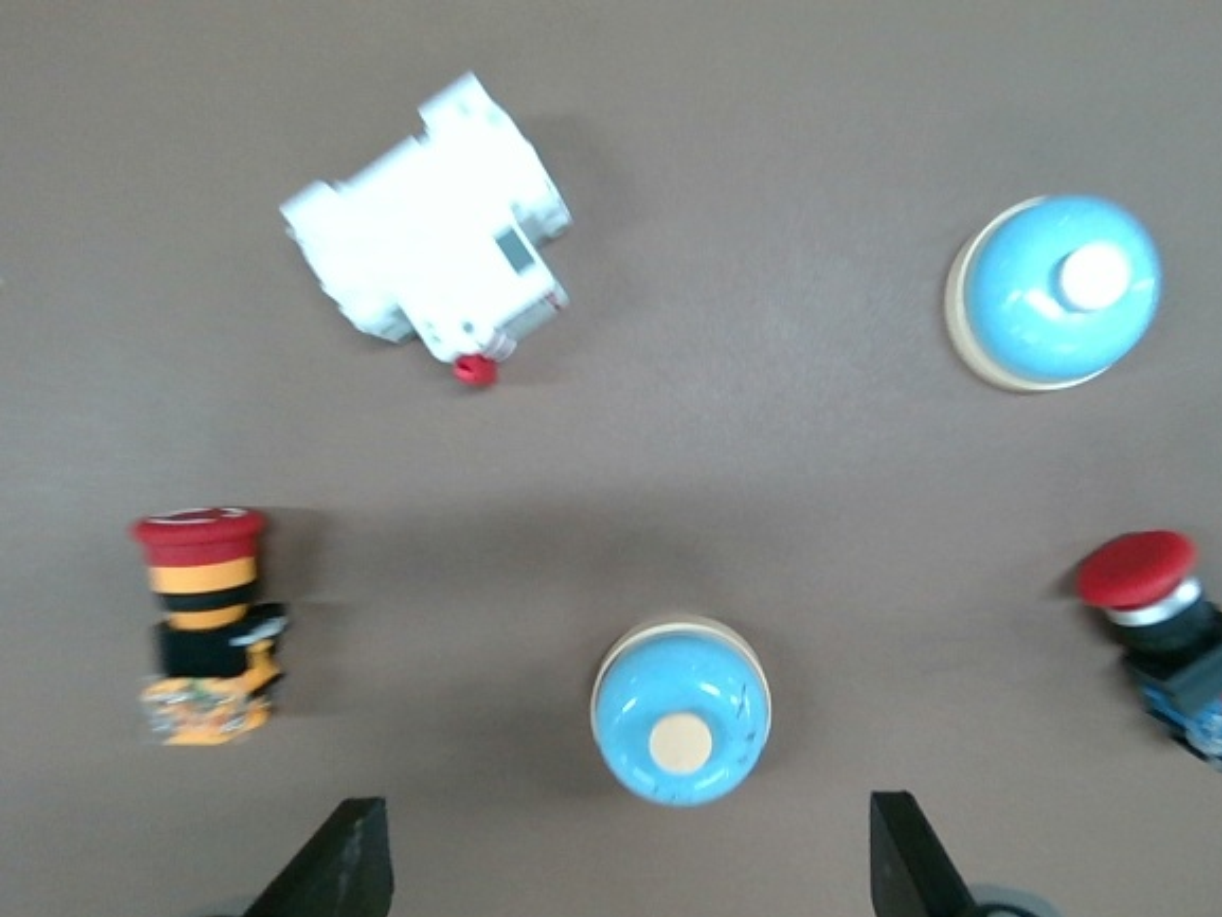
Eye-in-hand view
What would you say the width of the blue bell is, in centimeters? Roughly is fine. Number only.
6
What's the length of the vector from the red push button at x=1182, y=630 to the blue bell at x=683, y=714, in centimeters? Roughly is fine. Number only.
17
